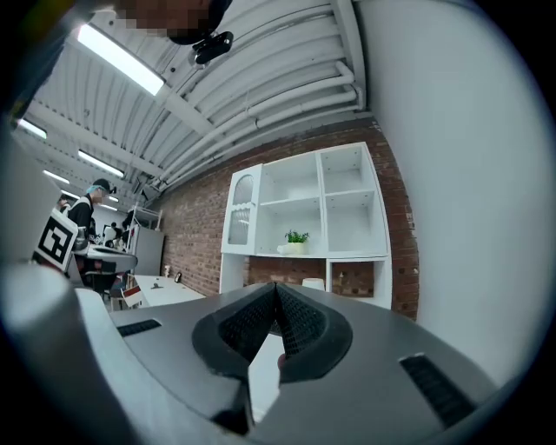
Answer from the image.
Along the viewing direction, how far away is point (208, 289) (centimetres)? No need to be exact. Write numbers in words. one hundred thirty-one centimetres
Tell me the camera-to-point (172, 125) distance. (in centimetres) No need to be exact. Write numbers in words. one hundred forty-six centimetres
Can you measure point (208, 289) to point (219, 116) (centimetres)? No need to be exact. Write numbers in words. two hundred twenty-two centimetres
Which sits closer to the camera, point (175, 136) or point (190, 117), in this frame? point (190, 117)
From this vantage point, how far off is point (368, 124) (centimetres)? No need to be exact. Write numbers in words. ninety-seven centimetres
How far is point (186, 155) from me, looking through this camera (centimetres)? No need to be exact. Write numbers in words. one hundred sixty-two centimetres
